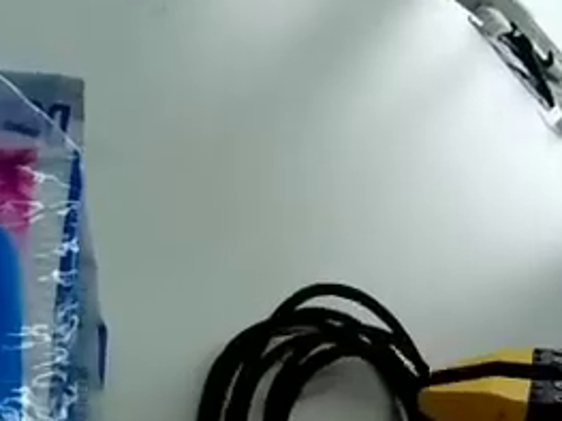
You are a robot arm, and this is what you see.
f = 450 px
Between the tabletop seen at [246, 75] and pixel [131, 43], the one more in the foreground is pixel [131, 43].
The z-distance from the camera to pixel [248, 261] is 187 millimetres.
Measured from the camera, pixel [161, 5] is 274 millimetres away.
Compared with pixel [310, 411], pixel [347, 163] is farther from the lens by 114 millimetres.
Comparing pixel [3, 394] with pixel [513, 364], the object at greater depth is pixel [513, 364].
